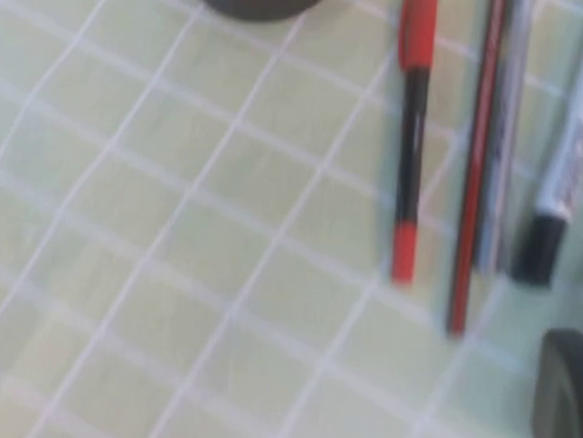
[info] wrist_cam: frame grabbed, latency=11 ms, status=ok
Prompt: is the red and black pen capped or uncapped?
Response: capped

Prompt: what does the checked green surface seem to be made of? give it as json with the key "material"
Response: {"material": "fabric"}

Prompt: How far from the camera would you say the surface at (387, 308) is? Tell me briefly.
Response: 30.7 centimetres from the camera.

Prompt: Determine whether the surface at (568, 250) or the surface at (1, 110) is closer to the camera. Tell me briefly.
Response: Going with the surface at (568, 250).

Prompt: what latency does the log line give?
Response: the log line gives a latency of 11 ms.

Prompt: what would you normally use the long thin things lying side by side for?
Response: writing or drawing

